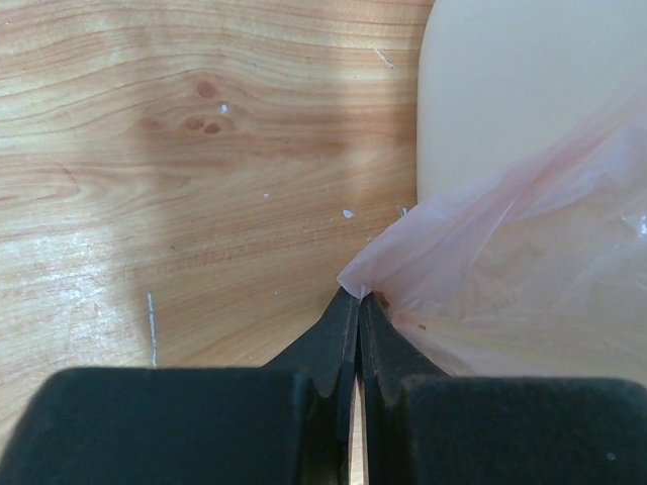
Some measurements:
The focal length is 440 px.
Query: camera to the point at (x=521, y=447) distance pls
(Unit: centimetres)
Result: Approximately 3.0 cm.
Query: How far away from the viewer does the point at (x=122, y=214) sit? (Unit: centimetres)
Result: Roughly 12.7 cm.
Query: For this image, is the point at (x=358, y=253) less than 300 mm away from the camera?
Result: yes
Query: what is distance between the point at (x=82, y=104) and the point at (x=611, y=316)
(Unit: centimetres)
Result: Just about 19.1 cm.
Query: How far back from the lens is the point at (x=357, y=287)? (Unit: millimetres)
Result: Around 144 mm.
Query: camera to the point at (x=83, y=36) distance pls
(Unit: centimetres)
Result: Close to 12.1 cm.
